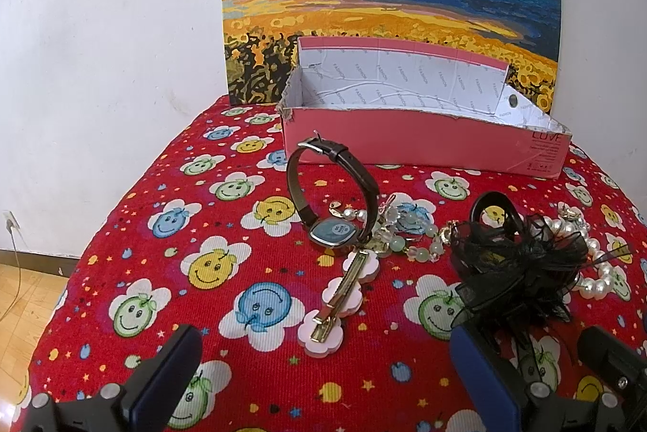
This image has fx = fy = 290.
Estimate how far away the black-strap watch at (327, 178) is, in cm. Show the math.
Actual size ≈ 6.2 cm
Endpoints: (309, 138), (358, 244)
Apparent size = √((358 − 309)² + (244 − 138)²) = 117 px
Distance = focal length × actual size / apparent size = 290 × 6.2 / 117 = 15.4 cm
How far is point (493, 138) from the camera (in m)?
0.199
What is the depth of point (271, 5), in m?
0.275
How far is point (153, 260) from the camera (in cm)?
16.0
